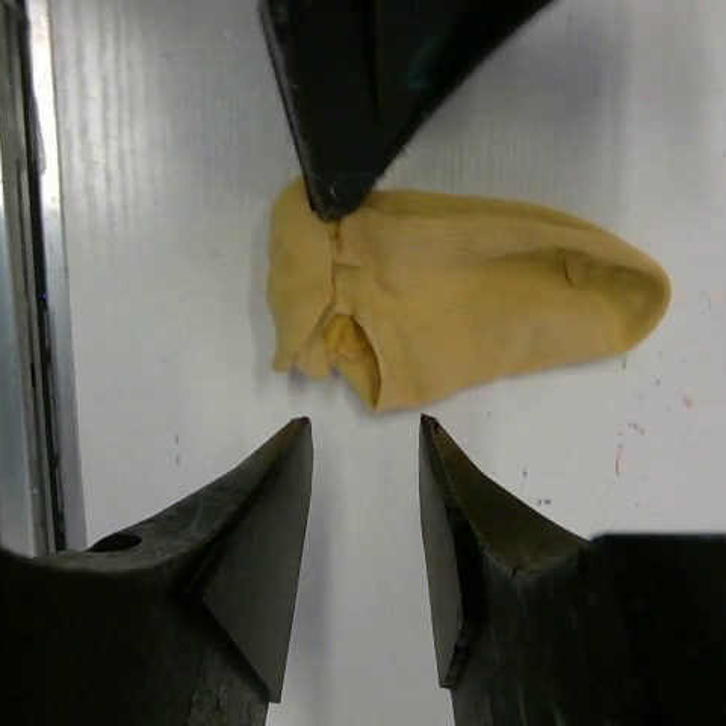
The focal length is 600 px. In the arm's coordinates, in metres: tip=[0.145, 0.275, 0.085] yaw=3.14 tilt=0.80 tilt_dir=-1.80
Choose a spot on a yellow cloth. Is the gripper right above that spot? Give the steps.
Yellow cloth: at (427, 295)
Spot straight below the gripper: (325, 388)
Offset right in the picture ≈ 0.036 m
Offset up in the picture ≈ 0.035 m
Picture right, in the arm's axes = (cos(yaw), sin(yaw)) = (cos(3.14), sin(3.14)) = (-1.000, 0.002)
Picture up, in the arm's axes = (-sin(yaw), cos(yaw)) = (-0.002, -1.000)
Move = offset right × picture right + offset up × picture up = 0.036 × (-1.000, 0.002) + 0.035 × (-0.002, -1.000) = (-0.036, -0.035) m
New position = tip + move = (0.145, 0.275) + (-0.036, -0.035) = (0.109, 0.240) m
Distance to move = √((-0.036)² + (-0.035)²) = 0.050 m
Lined up (within 0.02 m)? 0.050 ≥ 0.02, so no
